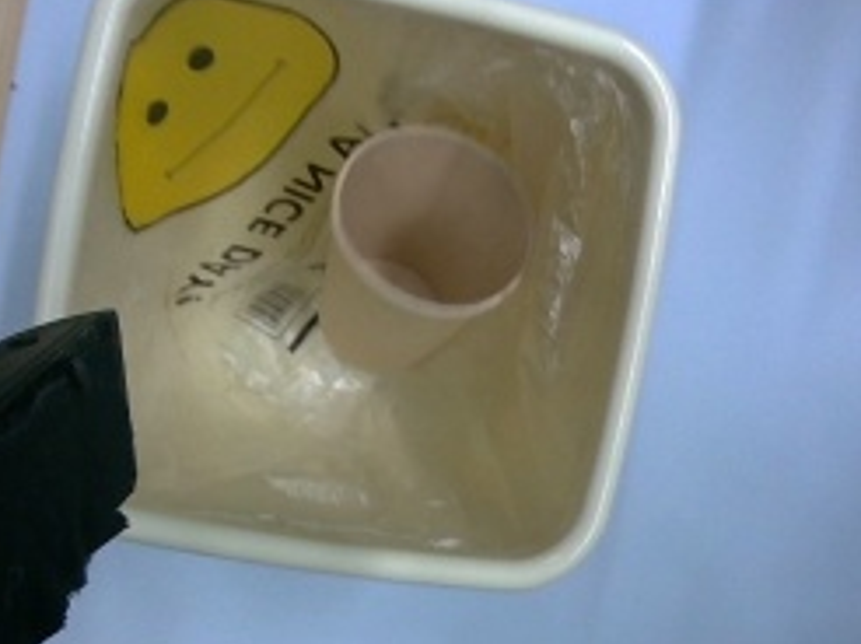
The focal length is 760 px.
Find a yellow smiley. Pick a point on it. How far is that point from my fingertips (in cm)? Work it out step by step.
Where the fingertips would meet: at (499, 365), depth ≈ 11.4 cm
Yellow smiley: at (229, 61), depth ≈ 22.3 cm
Ahead = object depth − fingertip depth = 22.3 − 11.4 = 10.9 cm
Right of the fingertips ≈ -7.0 cm
Down from the fingertips ≈ -8.2 cm
Straight-line distance = √(ahead² + right² + down²) = √(10.9² + (-7.0)² + (-8.2)²) = 15.3 cm
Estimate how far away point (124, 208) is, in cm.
22.7
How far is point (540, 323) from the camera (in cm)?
24.8
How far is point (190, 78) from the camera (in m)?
0.222
